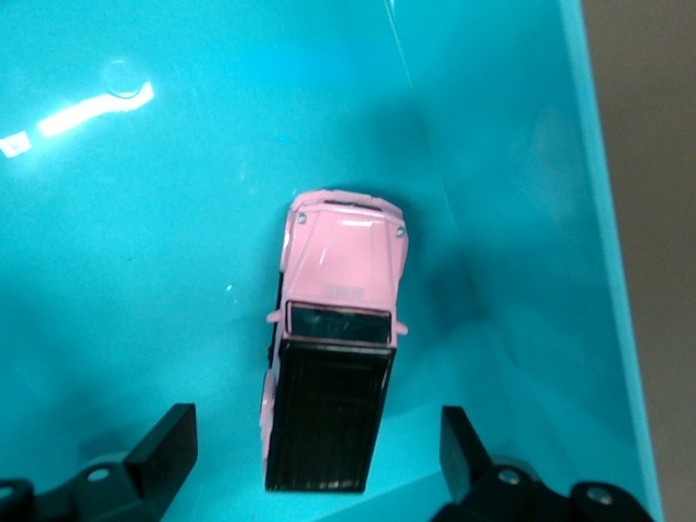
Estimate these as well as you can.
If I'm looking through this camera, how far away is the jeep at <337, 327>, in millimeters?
~161 mm.
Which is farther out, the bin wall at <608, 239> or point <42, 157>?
Point <42, 157>.
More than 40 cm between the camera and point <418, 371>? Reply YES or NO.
NO.
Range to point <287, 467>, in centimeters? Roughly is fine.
~17 cm.
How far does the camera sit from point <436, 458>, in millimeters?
~243 mm.
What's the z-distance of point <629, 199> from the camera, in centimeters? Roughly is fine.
~21 cm.
